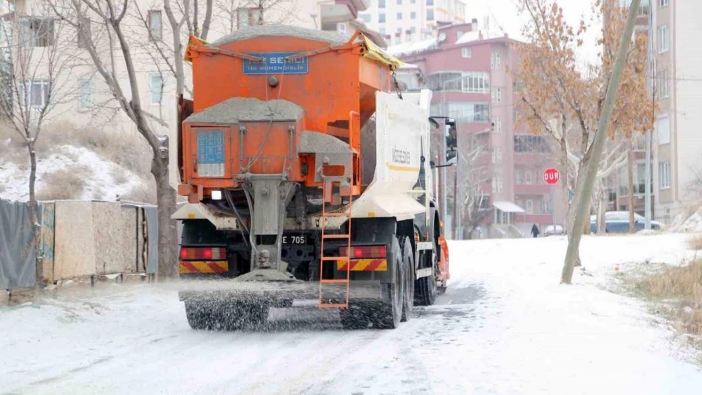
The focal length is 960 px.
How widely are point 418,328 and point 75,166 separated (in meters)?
26.1

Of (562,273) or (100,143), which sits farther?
(100,143)

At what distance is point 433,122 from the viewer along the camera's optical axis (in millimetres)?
15859

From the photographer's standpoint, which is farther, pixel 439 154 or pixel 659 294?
pixel 439 154

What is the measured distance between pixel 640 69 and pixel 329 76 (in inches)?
480

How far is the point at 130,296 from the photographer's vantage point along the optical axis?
670 inches

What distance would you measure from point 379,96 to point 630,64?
1185 cm

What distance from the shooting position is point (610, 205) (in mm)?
79500

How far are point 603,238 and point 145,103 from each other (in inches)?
859

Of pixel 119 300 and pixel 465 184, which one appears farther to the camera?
pixel 465 184

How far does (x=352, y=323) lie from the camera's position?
12.4 m

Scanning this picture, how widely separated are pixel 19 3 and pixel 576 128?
121 feet

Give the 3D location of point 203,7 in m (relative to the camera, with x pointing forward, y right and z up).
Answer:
(27.89, -4.30, 5.53)

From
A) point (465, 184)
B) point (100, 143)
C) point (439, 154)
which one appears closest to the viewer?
point (439, 154)

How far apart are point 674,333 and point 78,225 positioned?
11.4 m

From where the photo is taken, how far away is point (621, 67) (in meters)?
17.5

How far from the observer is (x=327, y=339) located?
36.6 ft

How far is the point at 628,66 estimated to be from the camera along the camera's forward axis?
21703 millimetres

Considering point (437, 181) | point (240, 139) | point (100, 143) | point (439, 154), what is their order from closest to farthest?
1. point (240, 139)
2. point (437, 181)
3. point (439, 154)
4. point (100, 143)

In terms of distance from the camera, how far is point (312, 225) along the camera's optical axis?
11820 mm

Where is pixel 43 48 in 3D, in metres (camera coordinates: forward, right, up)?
(16.97, -5.44, 2.65)

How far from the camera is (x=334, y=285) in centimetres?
1159

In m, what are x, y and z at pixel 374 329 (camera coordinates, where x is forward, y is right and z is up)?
(12.33, 0.30, -1.70)
